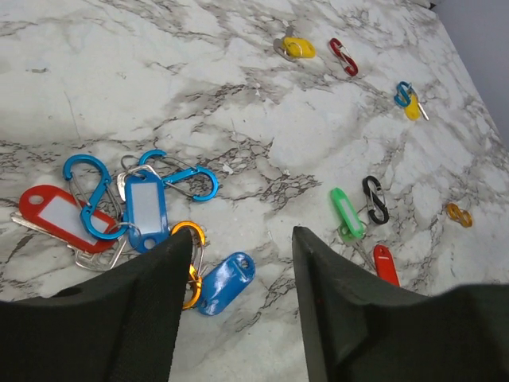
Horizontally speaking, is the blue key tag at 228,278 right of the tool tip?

no

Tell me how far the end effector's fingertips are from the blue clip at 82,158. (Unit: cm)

~10.0 cm

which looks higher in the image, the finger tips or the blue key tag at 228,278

the finger tips

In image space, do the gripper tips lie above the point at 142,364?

yes

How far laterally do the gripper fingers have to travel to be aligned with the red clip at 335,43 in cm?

10.4 cm right

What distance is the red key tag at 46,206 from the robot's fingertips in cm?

~10.0 cm

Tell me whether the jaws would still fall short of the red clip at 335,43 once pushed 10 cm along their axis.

yes

